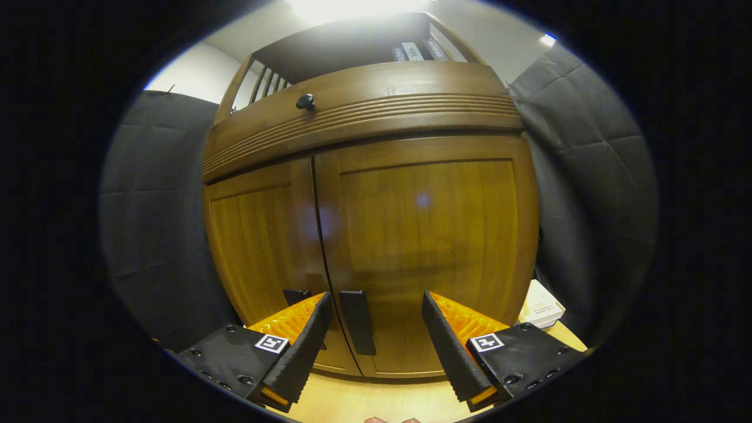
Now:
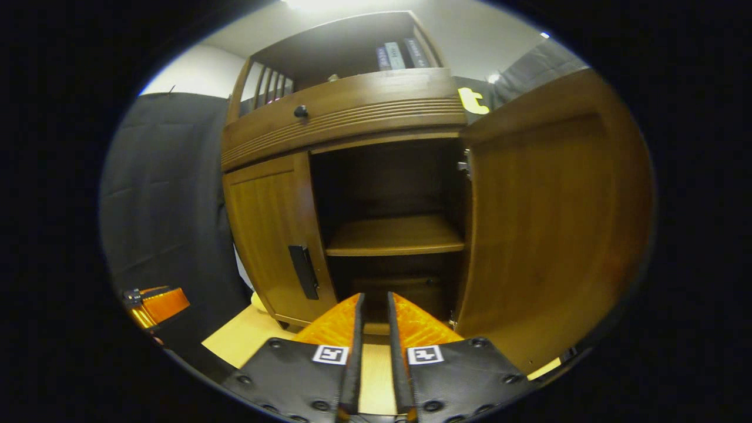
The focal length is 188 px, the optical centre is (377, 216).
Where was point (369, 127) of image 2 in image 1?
[398, 124]
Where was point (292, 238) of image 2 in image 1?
[287, 275]
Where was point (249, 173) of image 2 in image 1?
[233, 185]
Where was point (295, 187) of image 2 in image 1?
[290, 206]
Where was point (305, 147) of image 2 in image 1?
[307, 152]
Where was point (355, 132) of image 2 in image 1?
[378, 130]
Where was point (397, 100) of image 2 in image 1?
[432, 92]
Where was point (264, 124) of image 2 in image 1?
[255, 123]
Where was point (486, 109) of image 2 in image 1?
hidden
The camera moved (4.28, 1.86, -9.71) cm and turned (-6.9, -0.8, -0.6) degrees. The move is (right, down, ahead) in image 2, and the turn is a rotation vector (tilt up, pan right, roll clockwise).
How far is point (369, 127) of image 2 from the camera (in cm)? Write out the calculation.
Match in image 1: (398, 124)
Lens distortion: too large to triangulate
Estimated depth ≈ 28.1 cm
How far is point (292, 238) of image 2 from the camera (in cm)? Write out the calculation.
Match in image 1: (287, 275)
Lens distortion: too large to triangulate
Estimated depth ≈ 36.1 cm
